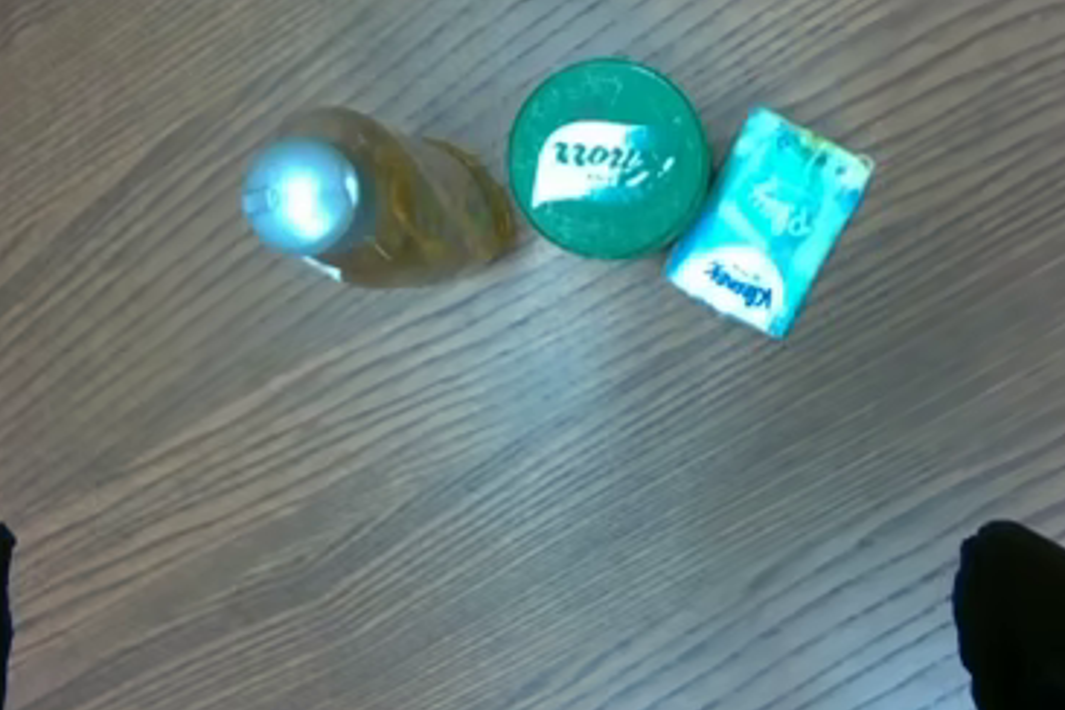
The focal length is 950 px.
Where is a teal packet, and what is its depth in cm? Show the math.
Location: (752, 254)
Edges: (720, 309), (816, 135)
Size in pixels = √((816 − 720)² + (309 − 135)²) = 199 px
Real size ≈ 7.3 cm
Distance = focal length × real size ÷ size in pixels = 950 × 7.3 ÷ 199 = 34.8 cm
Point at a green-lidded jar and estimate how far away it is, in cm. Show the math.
Location: (609, 149)
Edges: (510, 158), (708, 158)
Size in pixels = 708 − 510 = 198 px
Real size ≈ 6.3 cm
Distance = focal length × real size ÷ size in pixels = 950 × 6.3 ÷ 198 = 30.2 cm
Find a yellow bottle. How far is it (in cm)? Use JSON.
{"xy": [371, 199], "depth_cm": 24.0}
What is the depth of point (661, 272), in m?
0.382
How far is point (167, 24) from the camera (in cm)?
42.3
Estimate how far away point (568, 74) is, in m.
0.305
